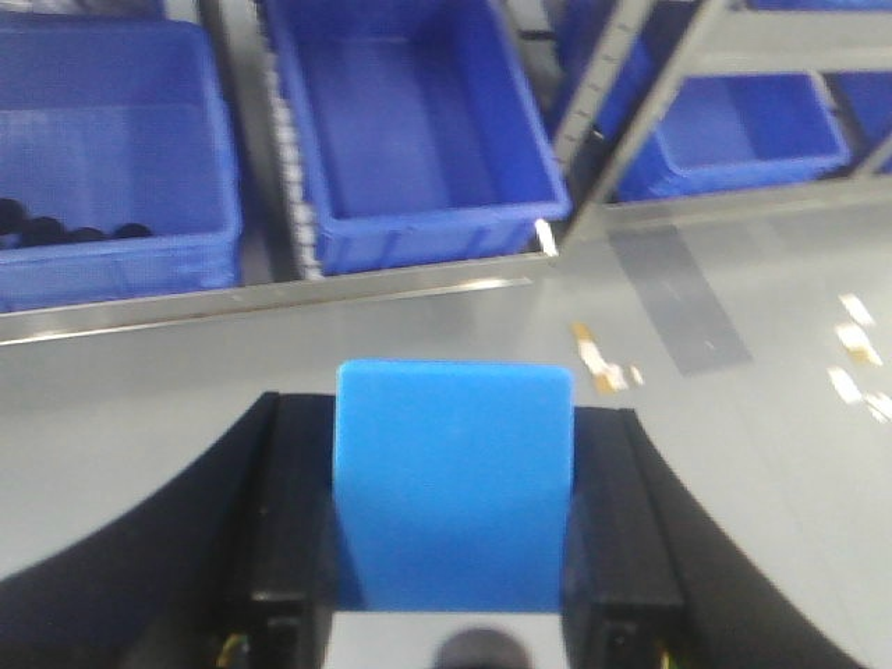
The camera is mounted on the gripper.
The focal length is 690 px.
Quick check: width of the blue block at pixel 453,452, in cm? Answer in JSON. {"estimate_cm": 3.4}
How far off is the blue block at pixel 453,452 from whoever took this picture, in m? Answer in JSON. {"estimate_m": 0.100}
